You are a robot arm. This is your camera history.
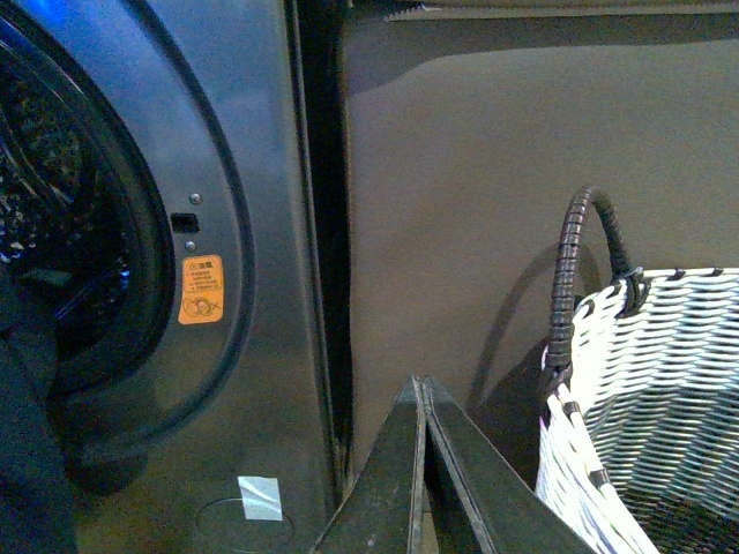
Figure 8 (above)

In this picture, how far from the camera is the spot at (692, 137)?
Approximately 0.304 meters

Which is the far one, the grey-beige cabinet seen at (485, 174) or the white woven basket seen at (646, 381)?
The white woven basket

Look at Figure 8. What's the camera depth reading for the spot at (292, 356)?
Approximately 0.393 meters

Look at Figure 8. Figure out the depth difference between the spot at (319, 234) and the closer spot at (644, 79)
Approximately 0.072 meters

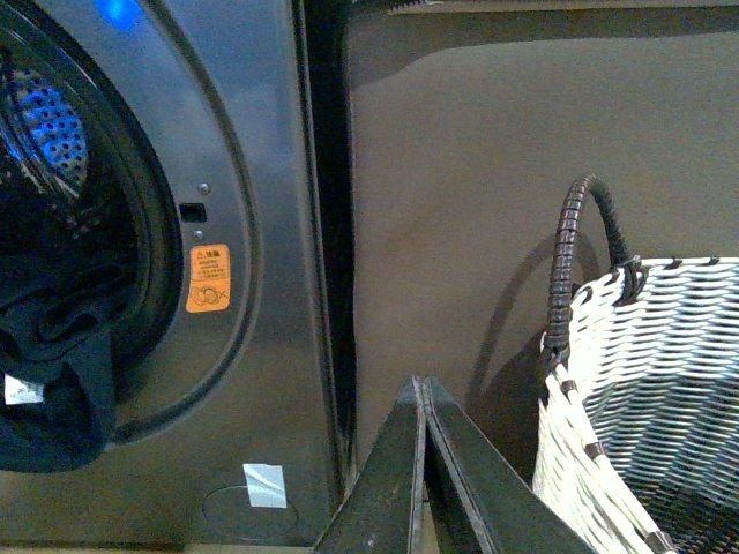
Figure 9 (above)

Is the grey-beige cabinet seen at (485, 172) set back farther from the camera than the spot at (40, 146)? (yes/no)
No

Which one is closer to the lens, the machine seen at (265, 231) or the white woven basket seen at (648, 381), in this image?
The machine

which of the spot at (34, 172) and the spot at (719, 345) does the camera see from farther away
The spot at (34, 172)

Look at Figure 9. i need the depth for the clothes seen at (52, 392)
Approximately 0.418 meters

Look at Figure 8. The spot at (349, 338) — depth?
Approximately 0.435 meters

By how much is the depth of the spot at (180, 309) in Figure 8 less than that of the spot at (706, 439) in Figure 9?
0.091 meters

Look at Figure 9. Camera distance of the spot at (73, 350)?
Approximately 0.402 meters

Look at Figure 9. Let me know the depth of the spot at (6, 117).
Approximately 0.734 meters

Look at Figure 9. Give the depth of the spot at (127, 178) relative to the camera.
Approximately 0.331 meters

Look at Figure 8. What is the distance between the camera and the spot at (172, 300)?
Approximately 0.370 meters

